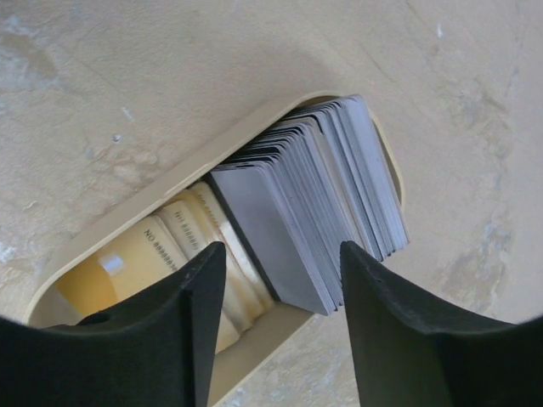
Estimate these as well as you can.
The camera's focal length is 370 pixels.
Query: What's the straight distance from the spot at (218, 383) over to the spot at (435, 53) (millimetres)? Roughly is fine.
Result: 247 mm
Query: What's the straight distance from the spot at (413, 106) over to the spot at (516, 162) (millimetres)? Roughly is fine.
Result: 134 mm
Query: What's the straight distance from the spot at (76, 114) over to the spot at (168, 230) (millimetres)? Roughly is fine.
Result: 68 mm
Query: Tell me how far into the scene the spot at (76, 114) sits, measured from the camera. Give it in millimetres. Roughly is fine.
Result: 168 mm
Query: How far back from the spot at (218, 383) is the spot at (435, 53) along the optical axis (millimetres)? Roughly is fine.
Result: 53 mm
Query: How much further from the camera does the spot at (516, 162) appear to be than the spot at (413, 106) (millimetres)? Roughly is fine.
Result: 61 mm
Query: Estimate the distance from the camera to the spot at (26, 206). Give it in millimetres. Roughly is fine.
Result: 167 mm
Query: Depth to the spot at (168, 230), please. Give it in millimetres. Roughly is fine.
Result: 190 mm
